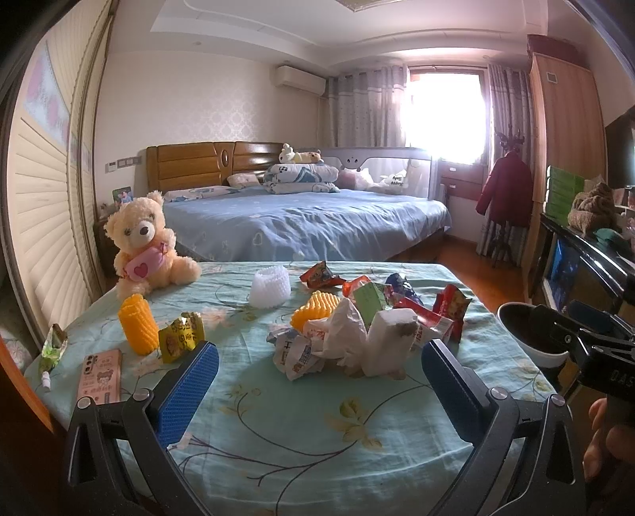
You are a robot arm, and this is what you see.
Q: What's the extra depth of the teddy bear near 145,246 beyond the white paper block near 387,341? [cm]
A: 13
Q: How much distance separates the camera from the green carton near 369,298? [cm]
A: 33
Q: At what distance from the camera does the crushed printed wrapper near 296,353 appear? [cm]
A: 27
Q: Checking: how far is the crushed printed wrapper near 296,353 from the surface at 358,149? [cm]
A: 242
Q: Tell me the distance between the teddy bear near 145,246 and the yellow wrapper near 181,337. [cm]
A: 24
Q: how much deeper in the frame is the yellow wrapper near 181,337 than the table near 302,433
[cm]
A: 7
Q: Could you work out the distance between the yellow foam tube near 137,328 and the green carton near 369,298? [cm]
A: 32
Q: What's the distance from my viewpoint to the yellow foam tube near 137,328? [cm]
A: 25
